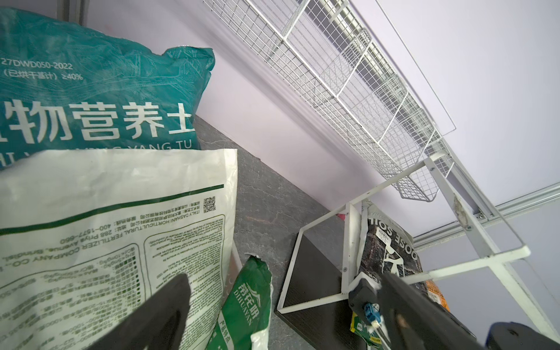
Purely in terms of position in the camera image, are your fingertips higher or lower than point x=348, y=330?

The fingertips are higher in the camera image.

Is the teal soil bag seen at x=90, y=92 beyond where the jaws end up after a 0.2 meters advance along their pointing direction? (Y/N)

N.

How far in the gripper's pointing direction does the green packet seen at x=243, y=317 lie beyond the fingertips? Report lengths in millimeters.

Close to 61 millimeters.

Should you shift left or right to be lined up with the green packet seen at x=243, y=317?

The green packet seen at x=243, y=317? left.

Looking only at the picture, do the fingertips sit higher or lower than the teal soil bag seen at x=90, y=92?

In the picture, the fingertips appear lower than the teal soil bag seen at x=90, y=92.

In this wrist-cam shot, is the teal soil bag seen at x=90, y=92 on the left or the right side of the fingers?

The teal soil bag seen at x=90, y=92? left.

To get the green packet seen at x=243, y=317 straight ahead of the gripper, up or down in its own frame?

To aim directly at the green packet seen at x=243, y=317, the end effector must shift, in its own frame, down.

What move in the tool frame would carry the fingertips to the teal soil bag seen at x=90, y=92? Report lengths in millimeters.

Move the gripper 154 millimeters to the left, 70 millimeters up and 106 millimeters forward.

